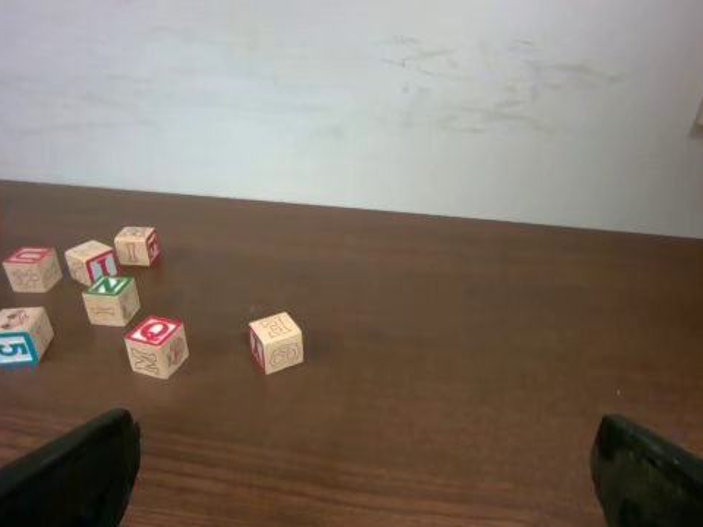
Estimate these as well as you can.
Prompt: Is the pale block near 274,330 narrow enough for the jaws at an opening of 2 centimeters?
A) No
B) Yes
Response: A

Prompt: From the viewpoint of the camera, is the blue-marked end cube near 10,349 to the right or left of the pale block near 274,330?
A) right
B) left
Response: B

